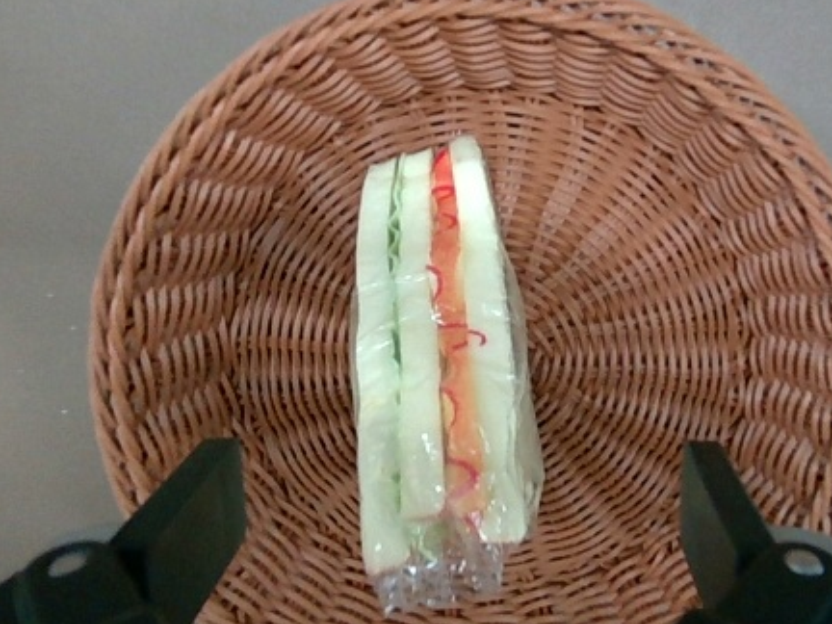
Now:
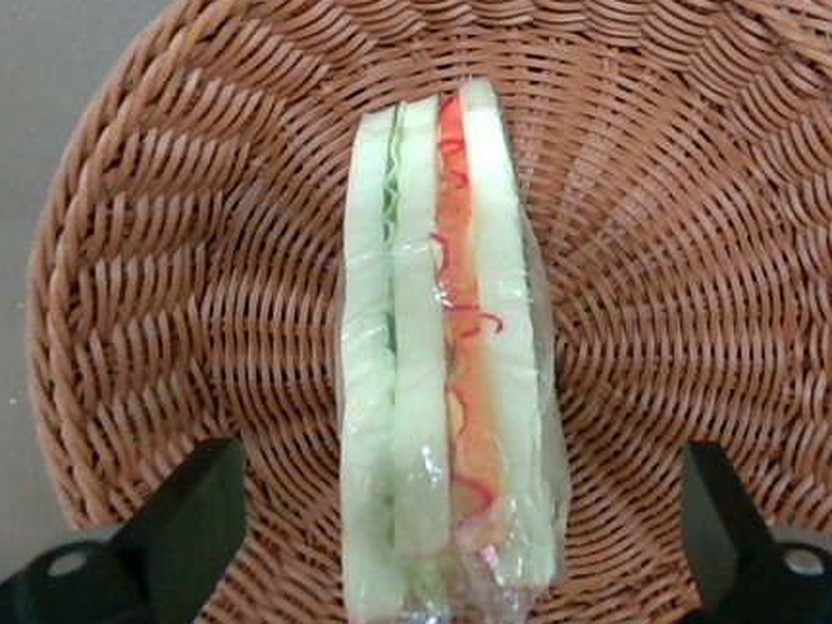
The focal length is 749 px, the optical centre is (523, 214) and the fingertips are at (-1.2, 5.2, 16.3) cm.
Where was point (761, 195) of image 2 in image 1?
[706, 228]
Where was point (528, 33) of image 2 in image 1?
[507, 95]
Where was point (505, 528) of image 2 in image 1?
[487, 496]
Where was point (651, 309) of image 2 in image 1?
[613, 326]
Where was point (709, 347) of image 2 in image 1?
[664, 358]
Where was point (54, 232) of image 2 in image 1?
[114, 265]
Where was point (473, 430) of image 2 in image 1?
[462, 422]
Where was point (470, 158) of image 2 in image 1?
[459, 203]
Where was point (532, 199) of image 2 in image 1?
[512, 234]
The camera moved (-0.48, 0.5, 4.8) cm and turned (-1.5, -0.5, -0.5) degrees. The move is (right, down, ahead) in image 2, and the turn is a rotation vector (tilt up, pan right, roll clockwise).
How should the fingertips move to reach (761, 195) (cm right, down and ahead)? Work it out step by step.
In image 1: (706, 228)
Lens distortion: small
Without the rotation = (706, 228) rotated by (1.5, 0.5, 0.5) degrees = (713, 210)
Disparity in x = 713 - 761 = -48 px
Pixels from centre = 713 - 523 = 190 px
Depth = (focal length · move right - pixels from centre · move ahead) / disparity = (749 · (-0.48) - 190 · 4.8) / (-48) = (-359.52 - 912) / (-48) = -1271.52 / (-48) = 26.5 cm
Right of the camera = (x - centre x) · depth / focal length = (761 - 523) · 26.5 / 749 = 8.4 cm
Down from the camera = (y - centre y) · depth / focal length = (195 - 214) · 26.5 / 749 = -0.7 cm
From the fingertips = (right, down, depth) - fingertips = (8.4, -0.7, 26.5) - (-1.2, 5.2, 16.3) = (9.6, -5.9, 10.2) cm
Is that point where the fingertips would close? no
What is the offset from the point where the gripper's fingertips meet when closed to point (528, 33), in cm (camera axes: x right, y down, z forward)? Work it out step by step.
In image 1: (507, 95)
Lens distortion: small
Without the rotation = (507, 95) rotated by (1.5, 0.5, 0.5) degrees = (515, 75)
Disparity in y = 75 - 33 = 42 px
Pixels from centre = 75 - 214 = -139 px
Depth = (focal length · move down - pixels from centre · move ahead) / disparity = (749 · 0.5 - (-139) · 4.8) / 42 = (374.5 - (-667.2)) / 42 = 1041.7 / 42 = 24.8 cm
Right of the camera = (x - centre x) · depth / focal length = (528 - 523) · 24.8 / 749 = 0.2 cm
Down from the camera = (y - centre y) · depth / focal length = (33 - 214) · 24.8 / 749 = -6.0 cm
From the fingertips = (right, down, depth) - fingertips = (0.2, -6.0, 24.8) - (-1.2, 5.2, 16.3) = (1.4, -11.2, 8.5) cm
Is that point where the fingertips would close? no
